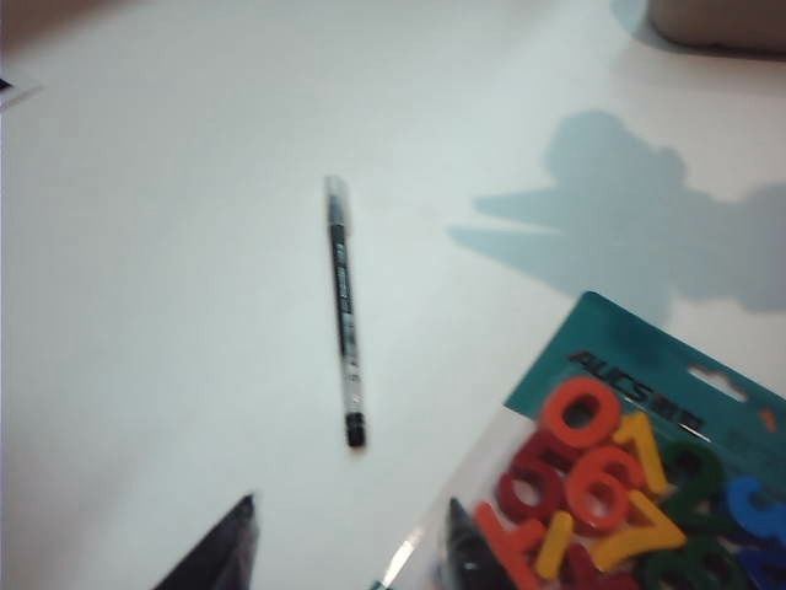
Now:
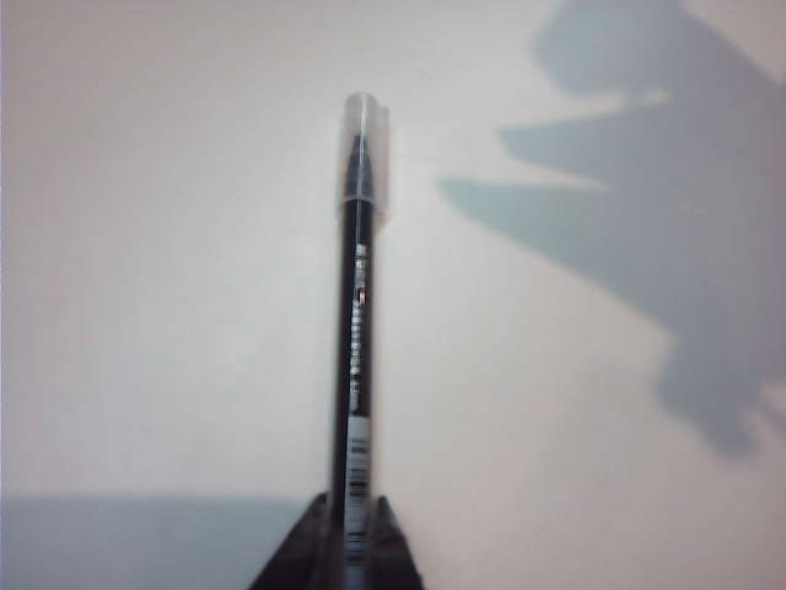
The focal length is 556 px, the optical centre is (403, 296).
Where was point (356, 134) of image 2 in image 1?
[332, 195]
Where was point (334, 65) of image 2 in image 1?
[320, 163]
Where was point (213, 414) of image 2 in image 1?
[274, 322]
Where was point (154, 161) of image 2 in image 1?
[232, 219]
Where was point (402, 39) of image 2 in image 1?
[355, 145]
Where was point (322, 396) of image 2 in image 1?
[323, 312]
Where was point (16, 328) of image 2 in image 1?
[180, 295]
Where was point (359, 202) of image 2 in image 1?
[337, 225]
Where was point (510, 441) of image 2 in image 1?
[412, 323]
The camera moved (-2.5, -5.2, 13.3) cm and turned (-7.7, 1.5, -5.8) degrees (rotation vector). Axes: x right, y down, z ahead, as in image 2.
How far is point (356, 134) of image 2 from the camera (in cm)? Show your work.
In image 1: (332, 195)
Lens distortion: small
With the camera's turn undone = (332, 195) rotated by (7.7, -1.5, 5.8) degrees = (329, 107)
Disparity in x = 329 - 356 = -27 px
Pixels from centre = 329 - 403 = -74 px
Depth = (focal length * move right - pixels from centre * move ahead) / disparity = (556 * (-2.5) - (-74) * 13.3) / (-27) = (-1390 - (-984.2)) / (-27) = -405.8 / (-27) = 15.0 cm
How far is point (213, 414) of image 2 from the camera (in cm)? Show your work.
In image 1: (274, 322)
Lens distortion: small
With the camera's turn undone = (274, 322) rotated by (7.7, -1.5, 5.8) degrees = (260, 233)
Disparity in y = 233 - 414 = -181 px
Pixels from centre = 233 - 296 = -63 px
Depth = (focal length * move down - pixels from centre * move ahead) / disparity = (556 * (-5.2) - (-63) * 13.3) / (-181) = (-2891.2 - (-837.9)) / (-181) = -2053.3 / (-181) = 11.3 cm
